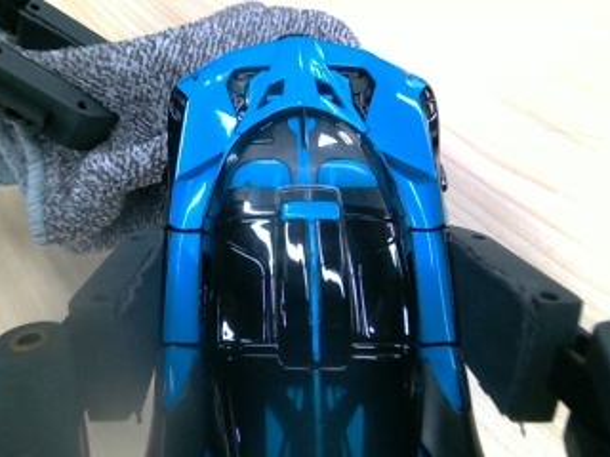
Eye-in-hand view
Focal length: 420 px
Tell me how far into the scene the spot at pixel x=319, y=347 sits, measured from the camera. Use centimeters. Reply in plain English.
Answer: 7.7 centimeters from the camera.
Tell me how far into the scene the toy car @ x=309, y=248 sits, measured from the camera. Use centimeters. Reply in plain English.
Answer: 7.9 centimeters from the camera.
Tell me how far into the scene the cloth @ x=98, y=151 sits, measured from the camera. Use centimeters. Reply in plain English.
Answer: 12.9 centimeters from the camera.
Tell me how far into the scene the spot at pixel x=246, y=370 sits, measured from the camera. Use centimeters. Reply in plain English.
Answer: 7.7 centimeters from the camera.
Tell me how far into the scene the spot at pixel x=0, y=244 sits, measured from the camera. Use centimeters. Reply in plain English.
Answer: 18.1 centimeters from the camera.
Tell me how far into the scene the spot at pixel x=443, y=101 sits, measured from the camera. Use centimeters. Reply in plain English.
Answer: 22.4 centimeters from the camera.
From this vantage point, how far off is the spot at pixel x=498, y=138, in centimeters? Reply in plain English.
Answer: I'd estimate 21.2 centimeters.
